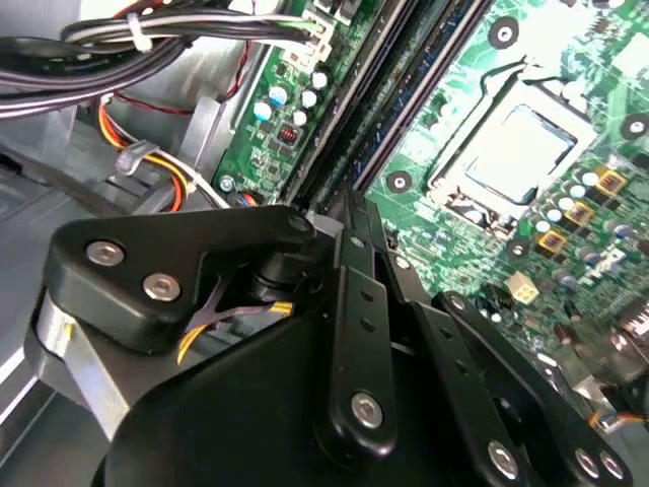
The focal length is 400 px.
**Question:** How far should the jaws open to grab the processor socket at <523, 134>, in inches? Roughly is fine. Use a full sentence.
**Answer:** A gripper closing on the processor socket at <523, 134> needs an opening of about 2 in.

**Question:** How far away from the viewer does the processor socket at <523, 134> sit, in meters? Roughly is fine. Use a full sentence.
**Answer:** The processor socket at <523, 134> lies at roughly 0.18 m from the camera.

